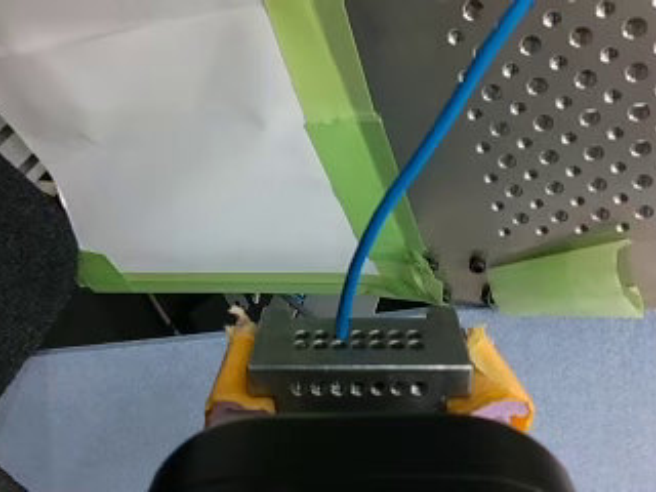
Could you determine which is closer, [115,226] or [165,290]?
[115,226]

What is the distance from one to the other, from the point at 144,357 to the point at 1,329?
10.5cm

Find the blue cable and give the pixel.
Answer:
(413,175)

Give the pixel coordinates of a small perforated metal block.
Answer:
[361,347]

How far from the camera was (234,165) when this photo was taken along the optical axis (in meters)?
0.38

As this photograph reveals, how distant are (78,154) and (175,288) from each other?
133 millimetres

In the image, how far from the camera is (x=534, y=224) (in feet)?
1.10

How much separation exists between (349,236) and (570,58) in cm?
17.6

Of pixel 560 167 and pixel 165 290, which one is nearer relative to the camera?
pixel 560 167

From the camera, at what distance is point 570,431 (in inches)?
17.90

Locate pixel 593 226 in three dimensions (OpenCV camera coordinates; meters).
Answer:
(0.140, -0.010, 0.323)

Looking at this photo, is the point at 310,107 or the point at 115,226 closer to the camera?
the point at 310,107

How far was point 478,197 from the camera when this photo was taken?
1.093 ft

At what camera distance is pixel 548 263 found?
0.35 metres

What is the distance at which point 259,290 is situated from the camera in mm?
484

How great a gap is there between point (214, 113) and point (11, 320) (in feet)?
0.83

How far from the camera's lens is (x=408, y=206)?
0.35 meters

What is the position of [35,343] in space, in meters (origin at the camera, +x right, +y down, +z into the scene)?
(-0.229, 0.077, 0.492)

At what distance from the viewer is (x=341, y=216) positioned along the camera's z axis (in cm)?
38.0
